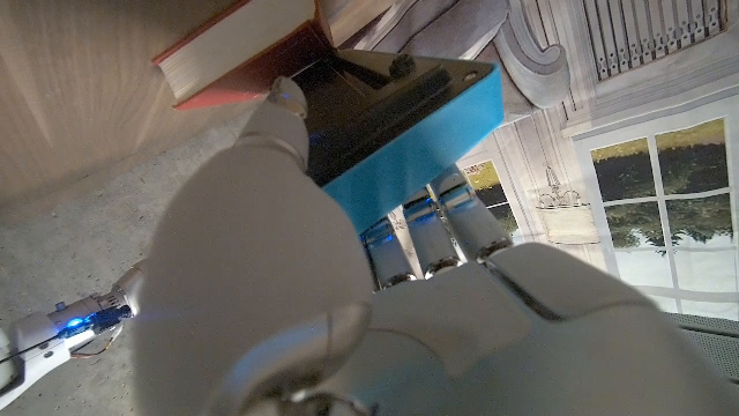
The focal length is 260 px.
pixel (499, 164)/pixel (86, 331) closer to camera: pixel (86, 331)
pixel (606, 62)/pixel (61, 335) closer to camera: pixel (61, 335)
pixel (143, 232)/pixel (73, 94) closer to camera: pixel (73, 94)
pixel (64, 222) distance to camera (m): 0.659
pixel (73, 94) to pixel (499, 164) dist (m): 0.745
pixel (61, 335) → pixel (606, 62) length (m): 0.934
